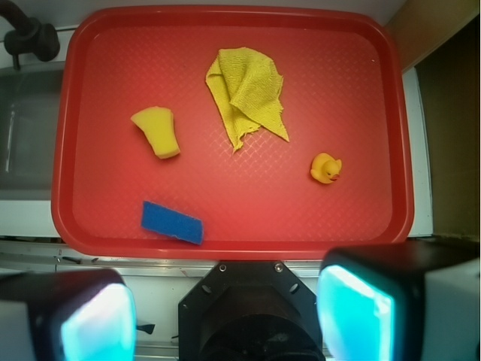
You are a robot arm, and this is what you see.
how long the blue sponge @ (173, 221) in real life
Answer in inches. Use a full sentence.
Measured along its longest side, the blue sponge @ (173, 221) is about 2.7 in.
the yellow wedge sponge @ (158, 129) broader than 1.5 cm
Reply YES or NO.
YES.
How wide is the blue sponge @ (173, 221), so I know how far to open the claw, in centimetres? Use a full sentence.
The estimated width of the blue sponge @ (173, 221) is 2.8 cm.
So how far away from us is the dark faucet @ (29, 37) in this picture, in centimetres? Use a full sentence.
Along the camera's viewing axis, the dark faucet @ (29, 37) is 26.7 cm out.
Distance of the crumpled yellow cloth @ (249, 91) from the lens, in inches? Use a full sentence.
The crumpled yellow cloth @ (249, 91) lies at roughly 10.0 in from the camera.
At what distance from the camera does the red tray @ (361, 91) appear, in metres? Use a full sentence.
The camera is separated from the red tray @ (361, 91) by 0.296 m.
